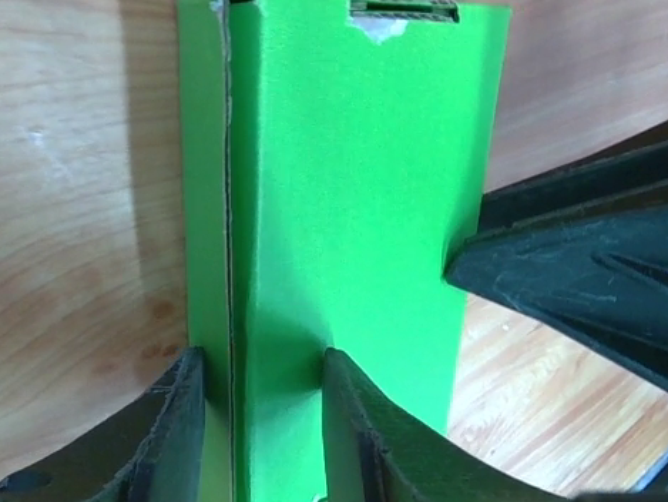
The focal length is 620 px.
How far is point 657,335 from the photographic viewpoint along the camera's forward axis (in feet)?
0.56

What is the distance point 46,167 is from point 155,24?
0.04m

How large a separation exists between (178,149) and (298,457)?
7.9 centimetres

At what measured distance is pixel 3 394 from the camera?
0.397 feet

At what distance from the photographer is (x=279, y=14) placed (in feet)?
0.37

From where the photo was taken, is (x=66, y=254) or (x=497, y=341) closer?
(x=66, y=254)

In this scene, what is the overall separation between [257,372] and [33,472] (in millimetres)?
66

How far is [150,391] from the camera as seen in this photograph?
106 mm

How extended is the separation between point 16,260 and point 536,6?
0.575ft

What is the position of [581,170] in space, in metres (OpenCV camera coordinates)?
(0.065, -0.021, 0.173)

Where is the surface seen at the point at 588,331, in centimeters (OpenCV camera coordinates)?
(6.8, 2.2, 17.1)

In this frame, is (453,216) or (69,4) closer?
(69,4)

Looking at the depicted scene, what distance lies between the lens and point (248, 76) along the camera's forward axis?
113mm

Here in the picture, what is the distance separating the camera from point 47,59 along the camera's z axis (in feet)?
0.36

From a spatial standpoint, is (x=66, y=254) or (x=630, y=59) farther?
(x=630, y=59)

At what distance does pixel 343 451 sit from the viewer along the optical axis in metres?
0.10

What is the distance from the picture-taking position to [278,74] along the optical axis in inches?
4.53

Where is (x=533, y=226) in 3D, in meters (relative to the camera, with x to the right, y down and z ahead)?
(0.050, -0.006, 0.163)

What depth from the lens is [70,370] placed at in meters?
0.13

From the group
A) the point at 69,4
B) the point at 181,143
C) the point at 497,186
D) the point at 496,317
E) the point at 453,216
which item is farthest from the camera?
the point at 496,317

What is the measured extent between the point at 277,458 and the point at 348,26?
9.7 centimetres

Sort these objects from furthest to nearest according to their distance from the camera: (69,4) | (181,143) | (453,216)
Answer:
(453,216)
(181,143)
(69,4)
